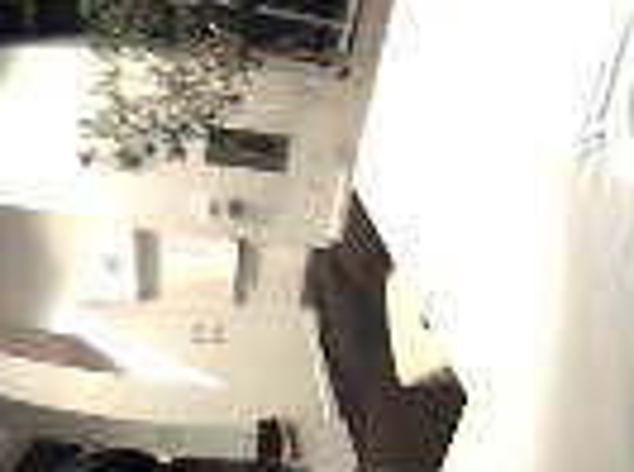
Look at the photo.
Is the spot at [45, 150] in front of the spot at [259, 326], as seen from the camera? Yes or no? Answer: yes
What is the depth value of the spot at [97, 321]? Answer: approx. 3.5 m
How far are the spot at [45, 150] and the spot at [145, 326] from each other? Answer: approx. 1.9 m
depth from camera for the spot at [259, 345] Answer: approx. 3.3 m
the camera and the spot at [302, 212] less than 6 m apart? Yes or no? Answer: yes
From where this photo was taken, how far away is the spot at [145, 326]? Answer: approx. 3.5 m
